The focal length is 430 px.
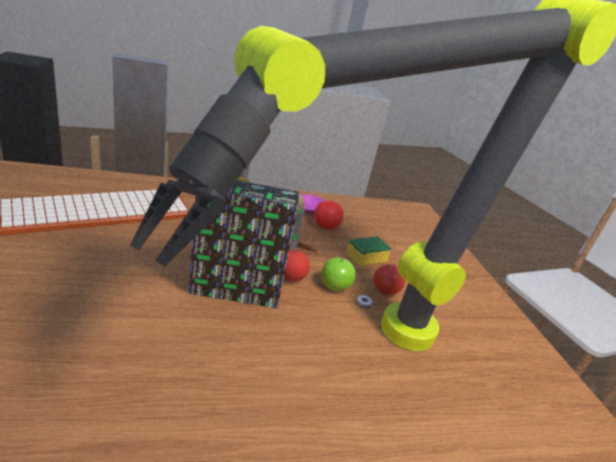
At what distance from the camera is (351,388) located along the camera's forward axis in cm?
67.5

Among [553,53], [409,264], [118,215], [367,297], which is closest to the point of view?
[553,53]

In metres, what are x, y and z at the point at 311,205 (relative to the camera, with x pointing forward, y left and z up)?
(1.199, -0.009, 0.070)

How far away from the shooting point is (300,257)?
861mm

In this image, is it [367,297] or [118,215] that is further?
[118,215]

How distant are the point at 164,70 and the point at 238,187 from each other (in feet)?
4.710

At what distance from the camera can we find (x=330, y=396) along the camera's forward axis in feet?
2.147

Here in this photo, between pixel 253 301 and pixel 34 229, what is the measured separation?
46.5 centimetres

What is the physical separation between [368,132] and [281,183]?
20.58 inches

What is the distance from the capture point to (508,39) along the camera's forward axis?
0.550 metres

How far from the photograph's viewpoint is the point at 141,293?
77.1 centimetres

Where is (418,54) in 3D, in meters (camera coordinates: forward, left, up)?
(0.521, -0.132, 0.212)

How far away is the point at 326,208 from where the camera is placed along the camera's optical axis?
1065mm

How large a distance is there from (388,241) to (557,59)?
0.598 metres

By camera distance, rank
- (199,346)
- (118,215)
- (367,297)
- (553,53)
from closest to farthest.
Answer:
1. (553,53)
2. (199,346)
3. (367,297)
4. (118,215)

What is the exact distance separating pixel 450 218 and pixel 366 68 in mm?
296

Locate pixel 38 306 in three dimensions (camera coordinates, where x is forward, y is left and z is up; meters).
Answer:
(0.698, 0.433, -0.121)

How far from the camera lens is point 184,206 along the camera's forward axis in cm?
103.9

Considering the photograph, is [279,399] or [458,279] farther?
[458,279]

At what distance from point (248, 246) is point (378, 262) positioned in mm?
380

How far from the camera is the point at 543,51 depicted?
1.907 feet

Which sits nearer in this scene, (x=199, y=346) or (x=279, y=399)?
(x=279, y=399)

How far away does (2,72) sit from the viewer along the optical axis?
2019 millimetres
